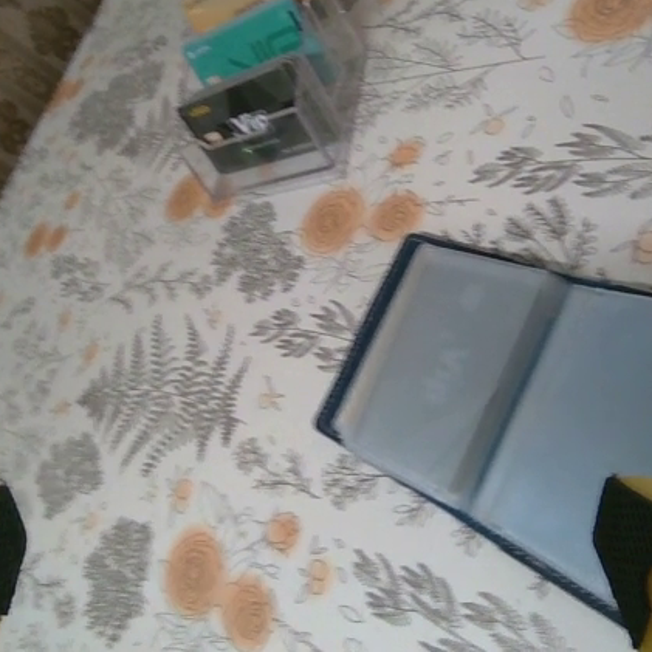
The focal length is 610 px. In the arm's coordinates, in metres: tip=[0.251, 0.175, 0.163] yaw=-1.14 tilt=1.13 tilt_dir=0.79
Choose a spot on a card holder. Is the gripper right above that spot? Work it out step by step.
Card holder: at (530, 391)
Where the gripper would land: (575, 583)
Error right in the picture ~ 0.000 m
Error up in the picture ~ 0.064 m
Picture right, in the arm's axes = (cos(yaw), sin(yaw)) = (cos(-1.14), sin(-1.14)) = (0.418, -0.909)
Picture up, in the arm's axes = (-sin(yaw), cos(yaw)) = (0.909, 0.418)
Move = error right * picture right + error up * picture up = 0.000 * (0.418, -0.909) + 0.064 * (0.909, 0.418) = (0.058, 0.027) m
Goal = tip + move = (0.251, 0.175) + (0.058, 0.027) = (0.309, 0.202) m
Length of the move = sqrt(0.058**2 + 0.027**2) = 0.064 m
Lined up (within 0.02 m)? 0.064 >= 0.02, so no
